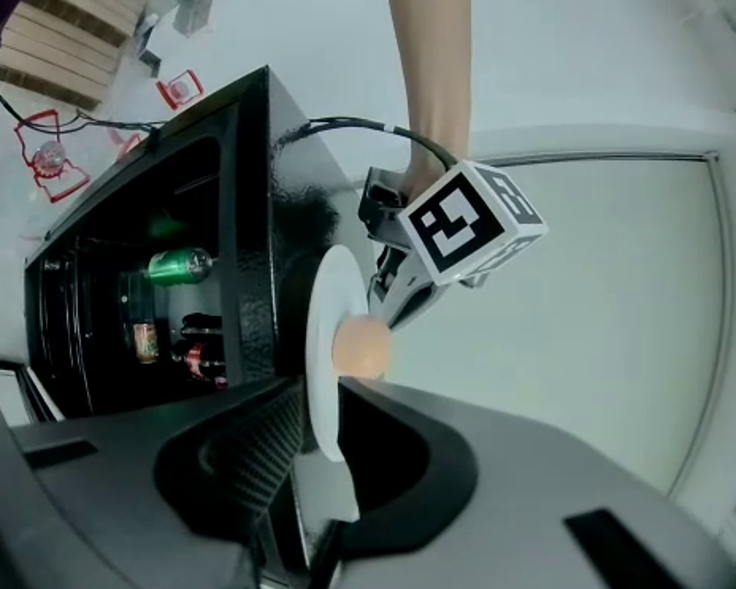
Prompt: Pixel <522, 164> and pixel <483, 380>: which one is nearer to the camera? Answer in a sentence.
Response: Looking at pixel <522, 164> and pixel <483, 380>, the camera sits closer to pixel <522, 164>.

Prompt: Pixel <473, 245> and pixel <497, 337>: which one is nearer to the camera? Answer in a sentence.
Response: Looking at pixel <473, 245> and pixel <497, 337>, the camera sits closer to pixel <473, 245>.

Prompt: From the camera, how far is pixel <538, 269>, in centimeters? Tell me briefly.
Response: In camera coordinates, pixel <538, 269> has a depth of 66.7 centimetres.

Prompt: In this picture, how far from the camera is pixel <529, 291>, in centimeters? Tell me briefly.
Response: By my estimate, pixel <529, 291> is 69.1 centimetres from the camera.

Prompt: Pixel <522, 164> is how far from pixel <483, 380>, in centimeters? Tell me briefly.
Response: From pixel <483, 380> to pixel <522, 164> it is 68.9 centimetres.

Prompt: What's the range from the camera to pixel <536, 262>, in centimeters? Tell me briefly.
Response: The range from the camera to pixel <536, 262> is 66.5 centimetres.

